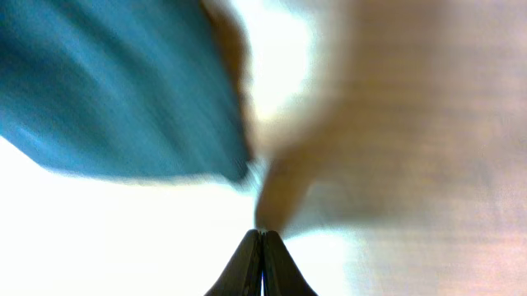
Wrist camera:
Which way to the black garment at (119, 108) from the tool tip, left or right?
Easy: left.
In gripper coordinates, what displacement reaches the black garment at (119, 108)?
Move the gripper 4.6 cm left, 4.6 cm up and 1.3 cm forward.
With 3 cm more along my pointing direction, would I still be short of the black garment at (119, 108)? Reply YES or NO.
NO
